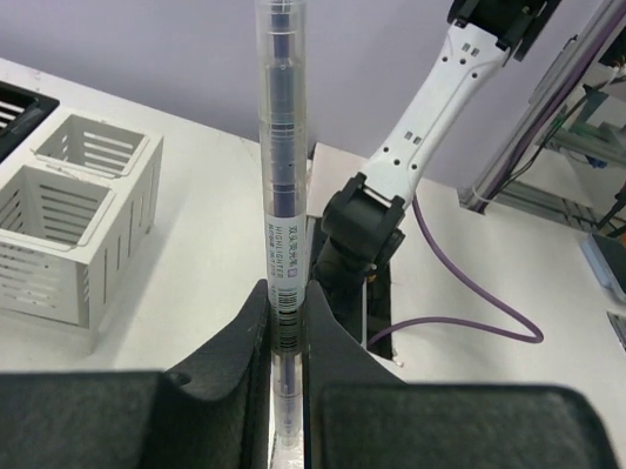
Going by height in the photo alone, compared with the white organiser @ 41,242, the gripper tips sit lower.
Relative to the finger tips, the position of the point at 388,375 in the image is lower.
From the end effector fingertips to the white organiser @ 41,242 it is 27.1 centimetres.
